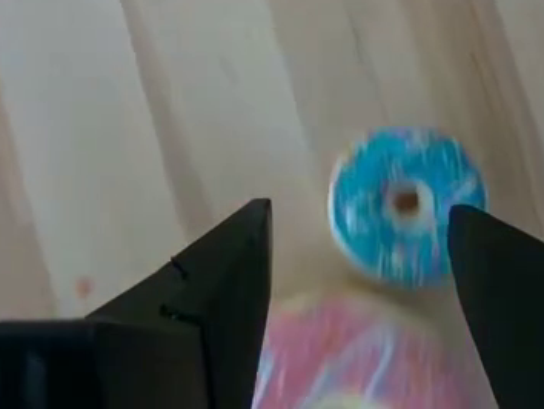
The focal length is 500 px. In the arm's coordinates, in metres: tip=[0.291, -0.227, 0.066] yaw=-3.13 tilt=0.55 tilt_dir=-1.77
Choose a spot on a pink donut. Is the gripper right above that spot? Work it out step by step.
Pink donut: pixel (368, 351)
Spot straight below the gripper: (336, 228)
Gap right in the image ≈ 0.010 m
Gap up in the image ≈ -0.038 m
Image right, in the arm's axes = (cos(yaw), sin(yaw)) = (cos(-3.13), sin(-3.13)) = (-1.000, -0.012)
Image up, in the arm's axes = (-sin(yaw), cos(yaw)) = (0.012, -1.000)
Move = gap right × image right + gap up × image up = 0.010 × (-1.000, -0.012) + (-0.038) × (0.012, -1.000) = (-0.010, 0.038) m
New position = tip + move = (0.291, -0.227) + (-0.010, 0.038) = (0.281, -0.189) m
Distance to move = √((-0.010)² + 0.038²) = 0.039 m
Lined up (within 0.02 m)? 0.039 ≥ 0.02, so no
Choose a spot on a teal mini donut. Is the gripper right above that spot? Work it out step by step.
Teal mini donut: pixel (408, 205)
Spot straight below the gripper: (336, 228)
Gap right in the image ≈ 0.022 m
Gap up in the image ≈ 0.007 m
Image right, in the arm's axes = (cos(yaw), sin(yaw)) = (cos(-3.13), sin(-3.13)) = (-1.000, -0.012)
Image up, in the arm's axes = (-sin(yaw), cos(yaw)) = (0.012, -1.000)
Move = gap right × image right + gap up × image up = 0.022 × (-1.000, -0.012) + 0.007 × (0.012, -1.000) = (-0.022, -0.007) m
New position = tip + move = (0.291, -0.227) + (-0.022, -0.007) = (0.269, -0.234) m
Distance to move = √((-0.022)² + (-0.007)²) = 0.023 m
Lined up (within 0.02 m)? 0.023 ≥ 0.02, so no
